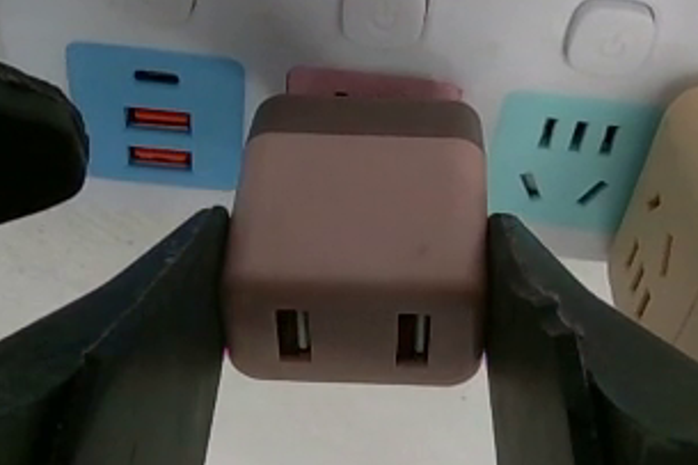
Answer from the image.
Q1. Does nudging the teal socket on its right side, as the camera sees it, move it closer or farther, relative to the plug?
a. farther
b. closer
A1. b.

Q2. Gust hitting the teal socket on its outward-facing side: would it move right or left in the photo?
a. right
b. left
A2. b.

